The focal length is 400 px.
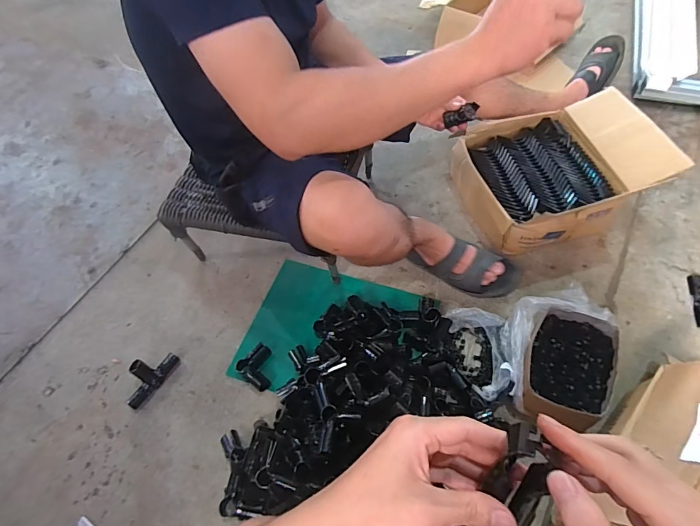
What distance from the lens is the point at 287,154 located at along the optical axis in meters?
0.52

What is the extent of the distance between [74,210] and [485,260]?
1172mm

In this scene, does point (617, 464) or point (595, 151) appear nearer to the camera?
point (617, 464)

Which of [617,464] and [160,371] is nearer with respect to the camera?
[617,464]

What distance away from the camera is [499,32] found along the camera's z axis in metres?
0.46

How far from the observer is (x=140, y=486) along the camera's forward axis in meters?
0.78

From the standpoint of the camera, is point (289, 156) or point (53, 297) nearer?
point (289, 156)

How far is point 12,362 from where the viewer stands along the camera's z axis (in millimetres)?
929

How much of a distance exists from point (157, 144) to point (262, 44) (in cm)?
101.3

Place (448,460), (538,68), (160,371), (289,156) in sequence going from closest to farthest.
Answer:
(448,460), (289,156), (160,371), (538,68)

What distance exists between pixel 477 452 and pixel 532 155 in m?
0.91

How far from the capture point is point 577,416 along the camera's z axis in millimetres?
722

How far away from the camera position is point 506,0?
0.44 meters

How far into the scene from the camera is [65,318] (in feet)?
3.25

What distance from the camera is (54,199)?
1215 millimetres

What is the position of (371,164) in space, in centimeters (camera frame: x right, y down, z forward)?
(6.0, -27.9, 113.8)

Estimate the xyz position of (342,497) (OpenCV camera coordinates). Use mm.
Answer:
(-6, 168, 289)

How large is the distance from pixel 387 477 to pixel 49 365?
3.153 feet

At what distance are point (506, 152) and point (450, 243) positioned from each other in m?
0.35

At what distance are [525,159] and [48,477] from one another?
1.27 m

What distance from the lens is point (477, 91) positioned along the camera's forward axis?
3.337ft

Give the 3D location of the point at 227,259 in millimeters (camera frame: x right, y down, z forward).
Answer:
(-320, -10, 1054)

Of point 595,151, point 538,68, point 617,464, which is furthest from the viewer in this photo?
point 538,68
